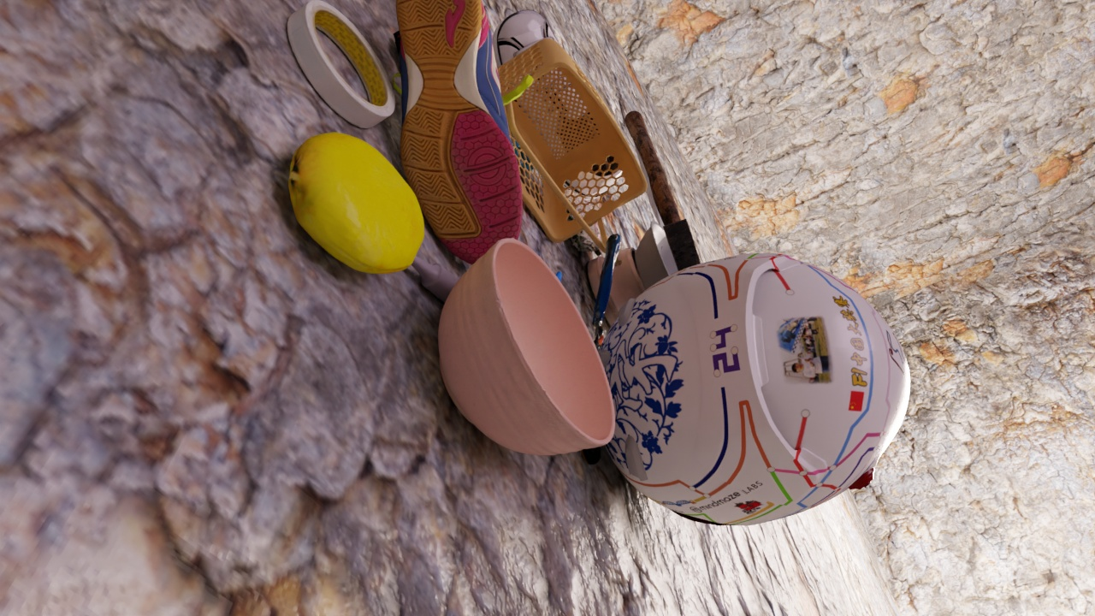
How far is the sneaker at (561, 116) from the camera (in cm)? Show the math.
Opposite edges: (501, 22), (605, 215)
Actual size across the line of sight ≈ 26.6 cm
Size in the image = √((605 - 501)² + (215 - 22)²) = 219 px
Focal length ≈ 780 px
Distance from the camera = focal length × actual size / size in the image = 780 × 26.6 / 219 = 94.7 cm
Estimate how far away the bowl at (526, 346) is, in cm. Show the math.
Opposite edges: (495, 244), (597, 448)
Actual size across the line of sight ≈ 15.3 cm
Size in the image = √((597 - 495)² + (448 - 244)²) = 228 px
Distance from the camera = focal length × actual size / size in the image = 780 × 15.3 / 228 = 52.3 cm
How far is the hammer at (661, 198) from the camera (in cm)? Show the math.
Opposite edges: (634, 111), (690, 265)
Actual size across the line of sight ≈ 18.9 cm
Size in the image = √((690 - 634)² + (265 - 111)²) = 164 px
Distance from the camera = focal length × actual size / size in the image = 780 × 18.9 / 164 = 89.9 cm
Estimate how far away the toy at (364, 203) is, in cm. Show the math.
Opposite edges: (356, 137), (356, 270)
Actual size across the line of sight ≈ 7.9 cm
Size in the image = 270 - 137 = 133 px
Distance from the camera = focal length × actual size / size in the image = 780 × 7.9 / 133 = 46.3 cm
